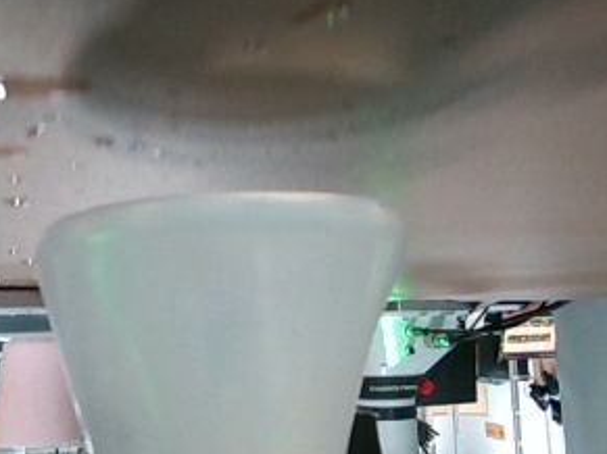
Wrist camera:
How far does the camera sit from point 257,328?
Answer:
12.5 centimetres.
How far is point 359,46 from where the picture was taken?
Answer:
Close to 11.7 centimetres.
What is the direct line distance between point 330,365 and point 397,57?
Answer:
Somewhere around 5.0 centimetres.
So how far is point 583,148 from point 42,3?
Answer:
I'd say 13.6 centimetres.
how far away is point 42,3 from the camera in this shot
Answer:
9.8 centimetres, roughly.
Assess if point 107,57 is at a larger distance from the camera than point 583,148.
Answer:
no
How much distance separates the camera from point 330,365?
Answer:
Looks like 13.1 centimetres.
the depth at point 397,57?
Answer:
Close to 12.2 centimetres.
